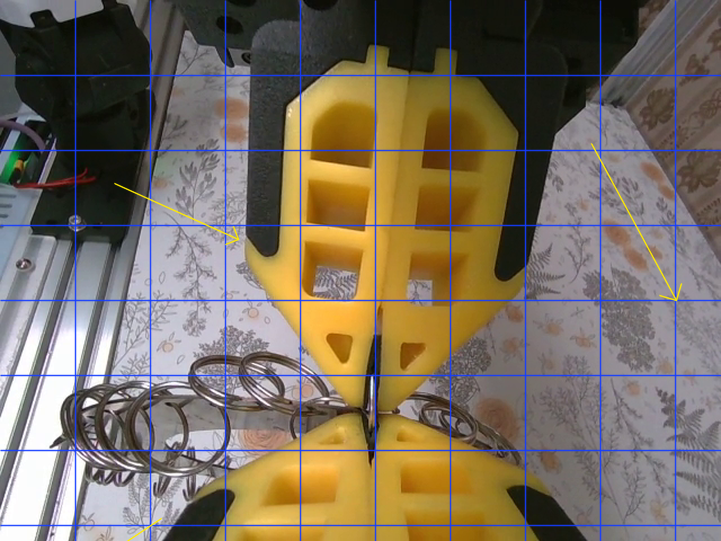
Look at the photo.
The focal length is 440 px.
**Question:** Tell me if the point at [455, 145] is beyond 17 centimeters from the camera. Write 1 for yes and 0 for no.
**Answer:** 0

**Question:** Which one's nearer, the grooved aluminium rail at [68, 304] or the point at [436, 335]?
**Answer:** point at [436, 335]

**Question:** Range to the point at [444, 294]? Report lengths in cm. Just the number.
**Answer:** 9.5

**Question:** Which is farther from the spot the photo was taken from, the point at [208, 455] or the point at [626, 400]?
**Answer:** point at [626, 400]

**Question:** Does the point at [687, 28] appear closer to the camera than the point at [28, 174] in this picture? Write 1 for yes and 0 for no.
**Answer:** 0

